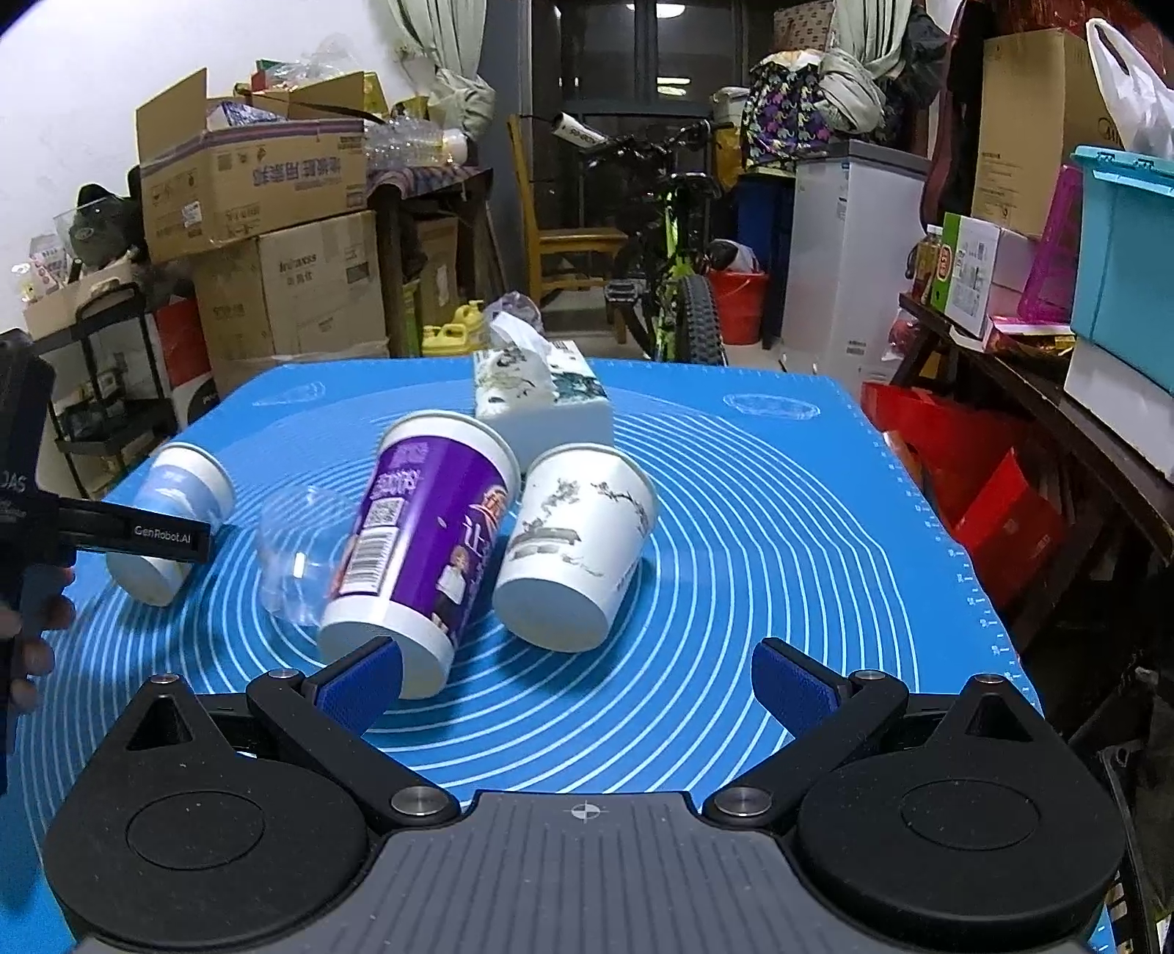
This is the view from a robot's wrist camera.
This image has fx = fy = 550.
To grasp the white ink-print cup at (577, 544), the gripper must open about 0.06 m.
A string stretched from the tissue box at (540, 401) to the white ink-print cup at (577, 544) would measure 0.15 m.
Looking through the camera, the cluttered table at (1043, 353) is about 0.60 m away.
From the lens, the white ink-print cup at (577, 544) is about 0.22 m away.
The purple cup at (426, 544) sits 0.21 m from the camera.
